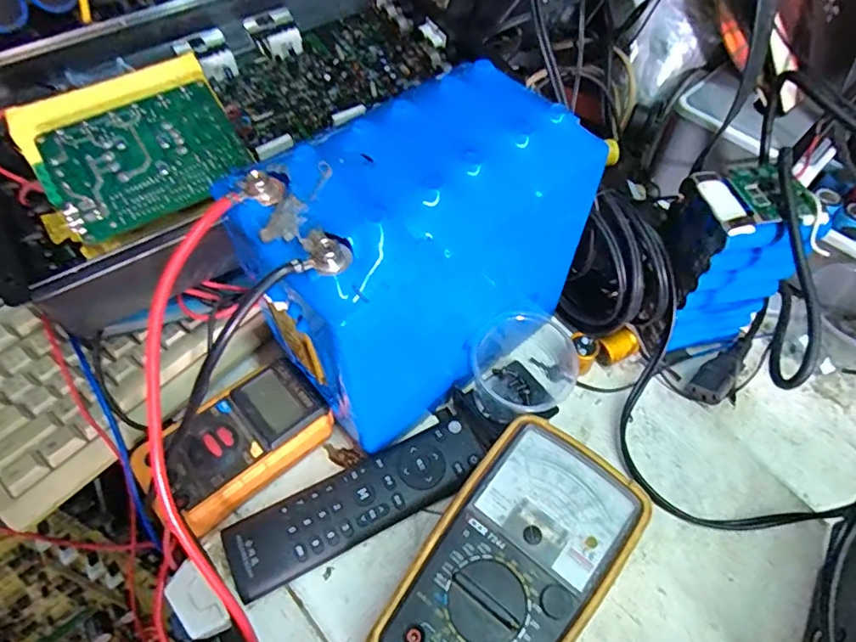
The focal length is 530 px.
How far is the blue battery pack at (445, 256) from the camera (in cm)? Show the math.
Edge pixels: (280, 344), (568, 109)
Real span across the view ≈ 22.2 cm
Span in pixels = sqrt((568 - 280)^2 + (344 - 109)^2) = 372 px
Depth = focal length * real span / span in pixels = 530 * 22.2 / 372 = 31.6 cm
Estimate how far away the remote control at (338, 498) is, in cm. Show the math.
Edge pixels: (229, 569), (476, 437)
Real span across the view ≈ 17.3 cm
Span in pixels = sqrt((476 - 229)^2 + (569 - 437)^2) = 280 px
Depth = focal length * real span / span in pixels = 530 * 17.3 / 280 = 32.7 cm
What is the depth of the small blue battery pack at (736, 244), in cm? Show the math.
Edge pixels: (732, 165), (732, 341)
Real span across the view ≈ 11.9 cm
Span in pixels = 341 - 165 = 176 px
Depth = focal length * real span / span in pixels = 530 * 11.9 / 176 = 35.8 cm
